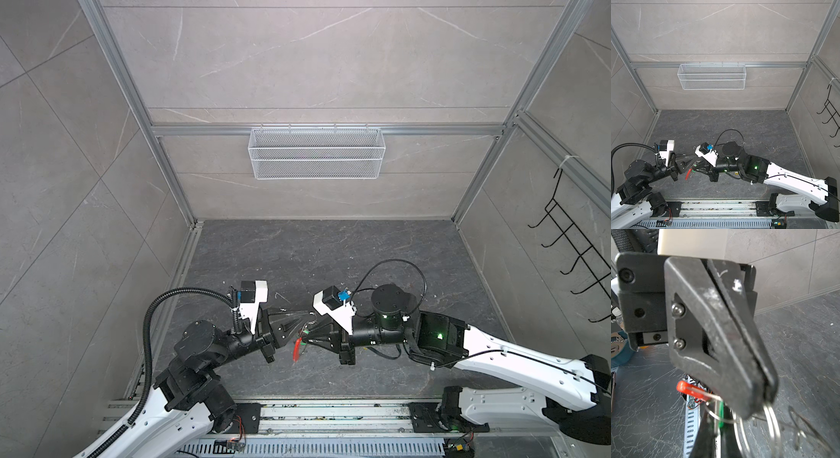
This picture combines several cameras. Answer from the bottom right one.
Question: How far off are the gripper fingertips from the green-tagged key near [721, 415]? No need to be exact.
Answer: 2 cm

